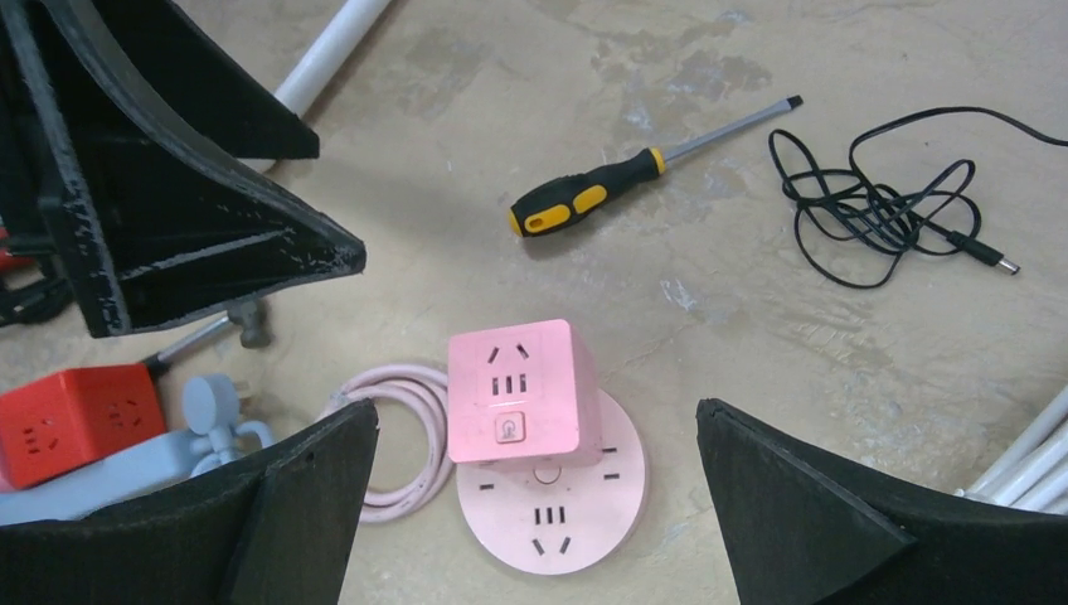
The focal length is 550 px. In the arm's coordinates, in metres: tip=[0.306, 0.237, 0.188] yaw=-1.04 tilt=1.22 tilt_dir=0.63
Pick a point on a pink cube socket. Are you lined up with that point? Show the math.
Pink cube socket: at (524, 409)
Going straight down, the gripper lands at: (615, 468)
Gap right in the picture: about -0.029 m
Gap up in the picture: about 0.019 m
Picture right, in the arm's axes = (cos(yaw), sin(yaw)) = (cos(-1.04), sin(-1.04)) = (0.506, -0.862)
Picture up, in the arm's axes = (-sin(yaw), cos(yaw)) = (0.862, 0.506)
Move = gap right * picture right + gap up * picture up = -0.029 * (0.506, -0.862) + 0.019 * (0.862, 0.506) = (0.002, 0.035) m
Goal = tip + move = (0.306, 0.237) + (0.002, 0.035) = (0.308, 0.272) m
Distance to move = sqrt(0.002^2 + 0.035^2) = 0.035 m
Lined up (within 0.02 m)? 0.035 >= 0.02, so no
